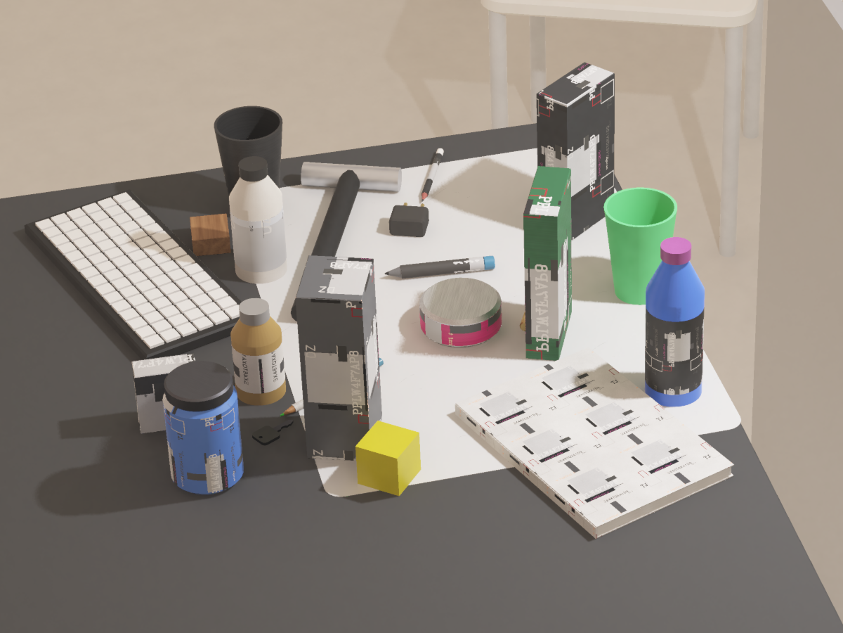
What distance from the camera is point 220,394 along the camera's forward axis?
2.67 m

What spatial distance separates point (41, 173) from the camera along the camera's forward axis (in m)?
4.99

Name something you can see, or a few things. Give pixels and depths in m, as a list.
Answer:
- bottle (257, 224): 2.985 m

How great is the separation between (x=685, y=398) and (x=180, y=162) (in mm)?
2317

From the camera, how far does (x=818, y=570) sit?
11.198 feet

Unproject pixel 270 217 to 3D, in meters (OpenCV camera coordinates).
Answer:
(-0.159, -0.104, 2.986)

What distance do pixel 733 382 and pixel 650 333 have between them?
5.391 ft

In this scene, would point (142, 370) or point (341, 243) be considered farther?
point (341, 243)

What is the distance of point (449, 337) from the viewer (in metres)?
2.91

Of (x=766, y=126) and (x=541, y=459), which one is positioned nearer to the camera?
(x=541, y=459)

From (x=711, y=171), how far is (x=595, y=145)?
6.236 feet

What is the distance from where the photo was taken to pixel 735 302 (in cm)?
458.7

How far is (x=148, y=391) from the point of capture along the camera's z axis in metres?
2.79

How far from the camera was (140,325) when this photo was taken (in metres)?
2.94

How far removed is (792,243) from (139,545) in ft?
3.27

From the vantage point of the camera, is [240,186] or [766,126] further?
[766,126]

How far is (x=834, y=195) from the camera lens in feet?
10.25

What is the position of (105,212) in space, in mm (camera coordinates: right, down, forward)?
(-349, -115, 3131)
